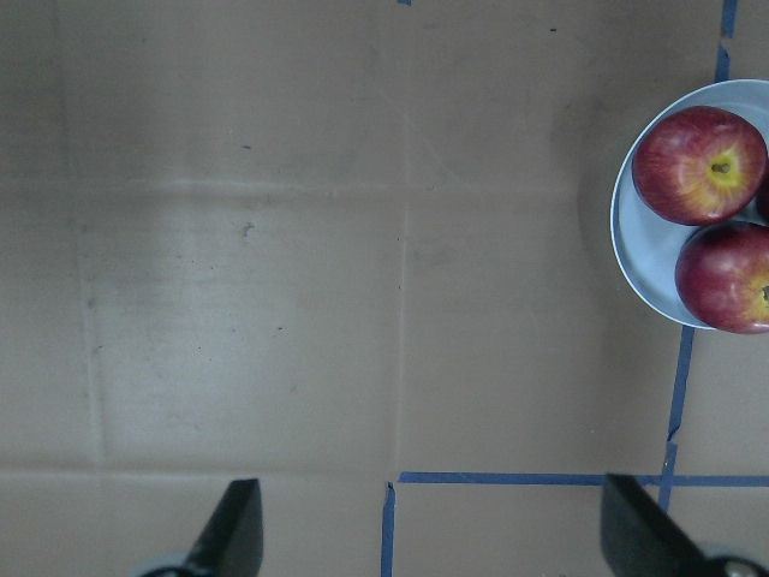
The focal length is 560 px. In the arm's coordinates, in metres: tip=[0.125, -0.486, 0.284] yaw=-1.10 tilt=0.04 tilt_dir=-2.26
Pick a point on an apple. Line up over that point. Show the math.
Apple: at (701, 161)
Going straight down, the gripper lands at: (399, 313)
Error right in the picture ≈ 0.191 m
Error up in the picture ≈ 0.107 m
Picture right, in the arm's axes = (cos(yaw), sin(yaw)) = (cos(-1.10), sin(-1.10)) = (0.454, -0.891)
Picture up, in the arm's axes = (-sin(yaw), cos(yaw)) = (0.891, 0.454)
Move = error right × picture right + error up × picture up = 0.191 × (0.454, -0.891) + 0.107 × (0.891, 0.454) = (0.182, -0.122) m
Target = tip + move = (0.125, -0.486) + (0.182, -0.122) = (0.307, -0.608) m
Distance to move = √(0.182² + (-0.122)²) = 0.219 m
Lined up before moving (within 0.02 m)? 0.219 ≥ 0.02, so no
